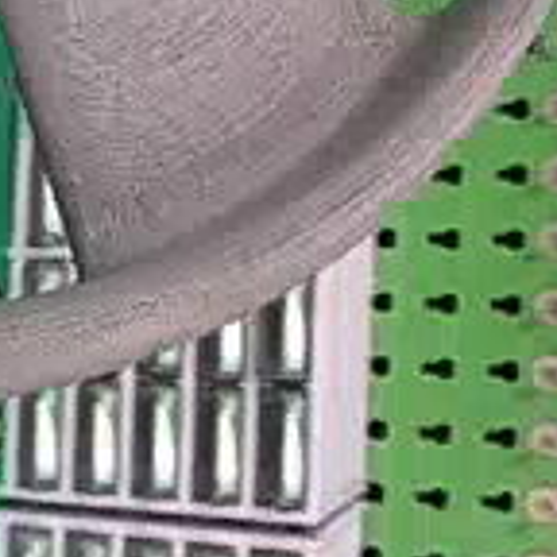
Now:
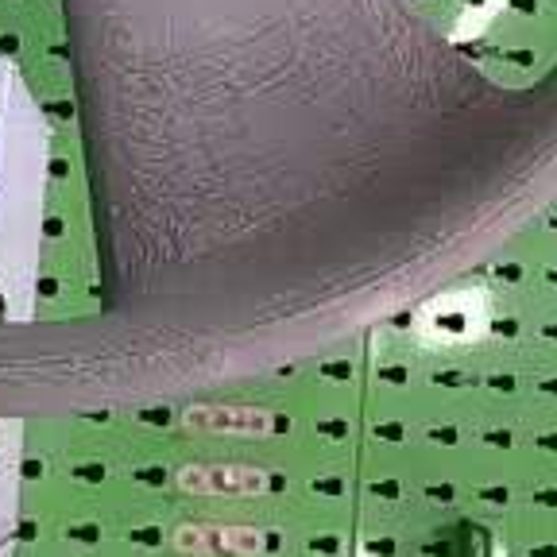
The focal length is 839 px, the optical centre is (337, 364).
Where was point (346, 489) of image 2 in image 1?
out of view
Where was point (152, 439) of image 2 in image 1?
[501, 396]
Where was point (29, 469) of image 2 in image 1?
[375, 431]
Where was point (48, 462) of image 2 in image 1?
[393, 422]
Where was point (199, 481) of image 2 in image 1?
[555, 442]
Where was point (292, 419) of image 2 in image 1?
out of view
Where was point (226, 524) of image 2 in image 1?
out of view
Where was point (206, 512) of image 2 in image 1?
out of view
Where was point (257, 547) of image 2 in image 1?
out of view
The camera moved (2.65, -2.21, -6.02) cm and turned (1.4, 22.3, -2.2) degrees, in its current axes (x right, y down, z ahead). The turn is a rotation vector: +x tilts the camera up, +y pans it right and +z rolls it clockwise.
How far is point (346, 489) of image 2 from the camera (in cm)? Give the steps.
Same point in image 1: out of view, so can't triangulate
Depth by eye ≈ 70.1 cm
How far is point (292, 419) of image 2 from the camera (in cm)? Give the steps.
Same point in image 1: out of view, so can't triangulate
Depth by eye ≈ 69.6 cm
